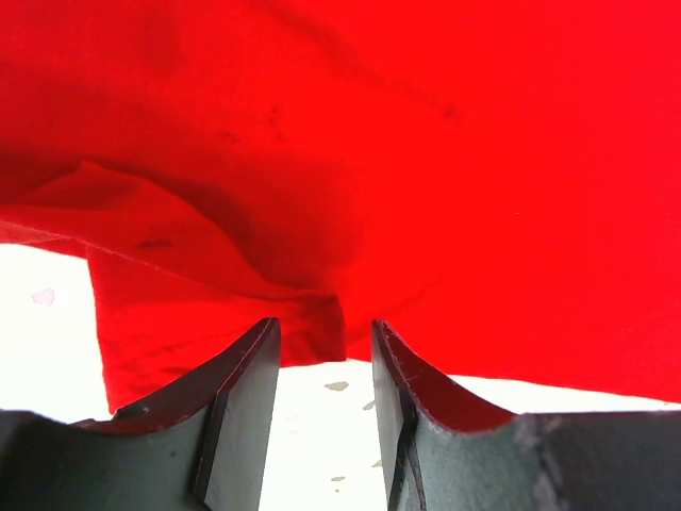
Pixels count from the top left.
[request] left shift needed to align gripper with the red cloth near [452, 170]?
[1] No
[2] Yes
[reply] [1]
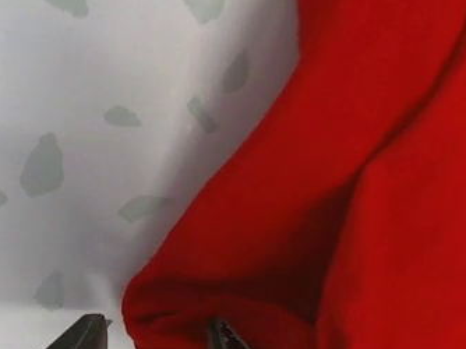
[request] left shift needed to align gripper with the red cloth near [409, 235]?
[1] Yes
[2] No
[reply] [2]
